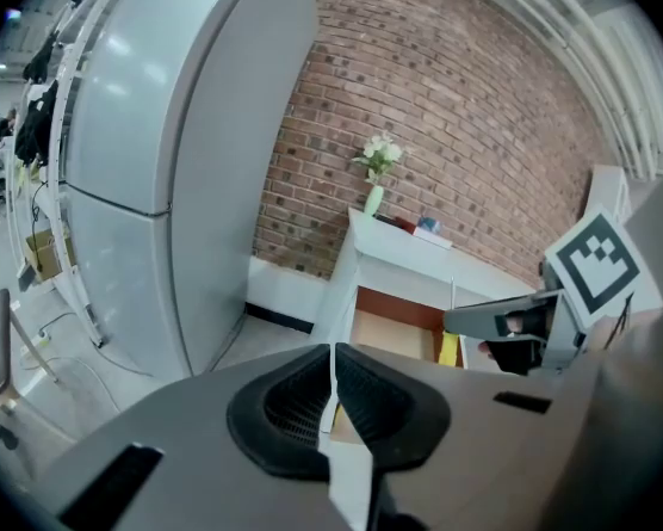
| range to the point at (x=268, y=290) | 37in. |
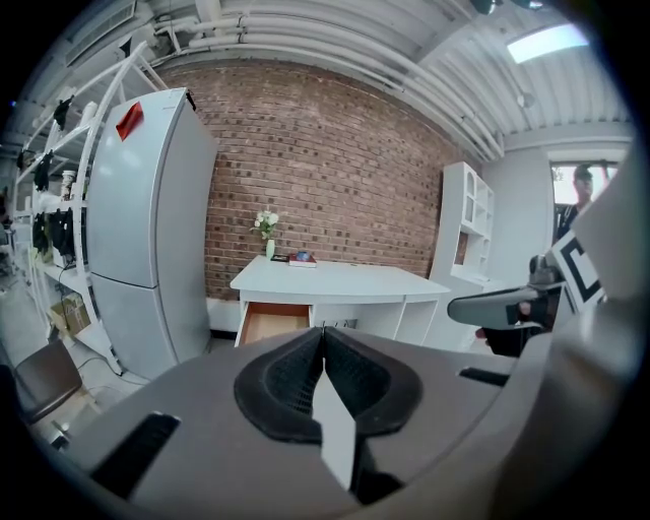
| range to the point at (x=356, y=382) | 3in. |
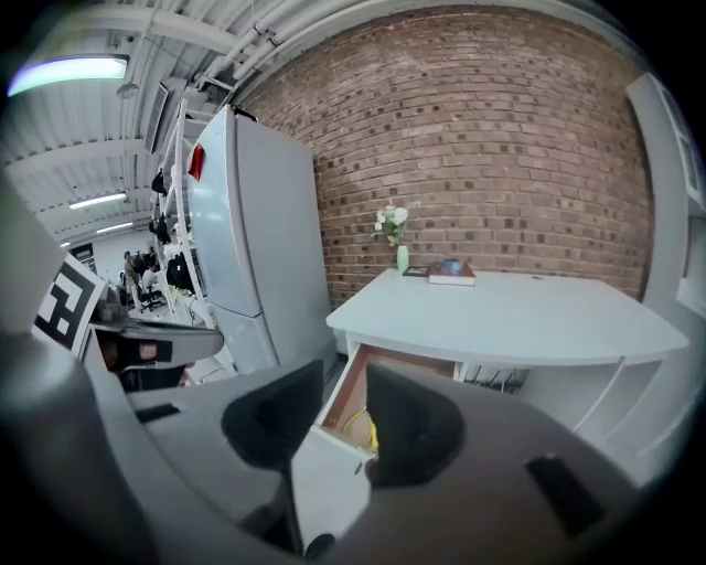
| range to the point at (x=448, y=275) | 22in. |
